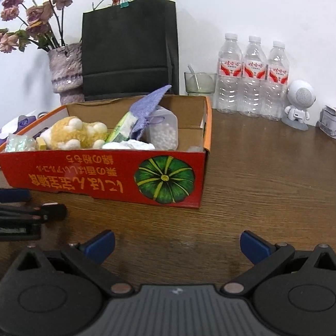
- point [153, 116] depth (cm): 25.2
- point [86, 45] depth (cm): 41.0
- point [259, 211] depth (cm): 19.1
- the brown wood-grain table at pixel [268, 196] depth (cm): 21.0
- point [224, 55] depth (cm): 41.0
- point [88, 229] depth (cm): 18.2
